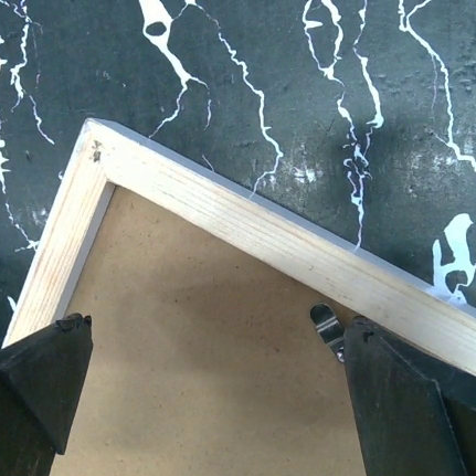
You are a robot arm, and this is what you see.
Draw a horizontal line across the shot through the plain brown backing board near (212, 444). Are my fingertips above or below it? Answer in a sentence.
The fingertips appear above the plain brown backing board near (212, 444) in the shot.
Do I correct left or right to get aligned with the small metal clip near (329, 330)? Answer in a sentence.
It's right for the small metal clip near (329, 330).
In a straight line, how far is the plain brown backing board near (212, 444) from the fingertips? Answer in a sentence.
The fingertips are 54 mm from the plain brown backing board.
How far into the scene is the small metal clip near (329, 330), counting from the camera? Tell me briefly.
Close to 159 mm.
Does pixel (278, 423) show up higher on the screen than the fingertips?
No.
